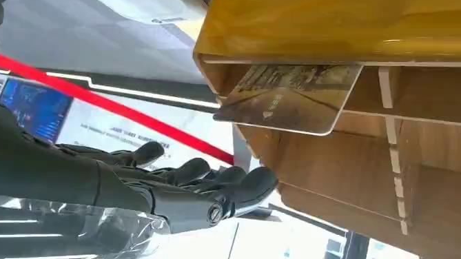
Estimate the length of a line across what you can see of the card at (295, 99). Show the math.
Actual span ≈ 5.5 cm
Endpoints: (222, 99), (346, 99)
Span in pixels = 346 - 222 = 124 px
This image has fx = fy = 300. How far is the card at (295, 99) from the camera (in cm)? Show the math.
Distance from the camera = focal length * actual span / span in pixels = 300 * 5.5 / 124 = 13.3 cm
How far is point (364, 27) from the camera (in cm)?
12.1
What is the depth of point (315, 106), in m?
0.114
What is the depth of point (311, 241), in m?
3.327
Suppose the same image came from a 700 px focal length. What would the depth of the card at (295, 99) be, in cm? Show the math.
Distance from the camera = focal length * actual span / span in pixels = 700 * 5.5 / 124 = 31.0 cm
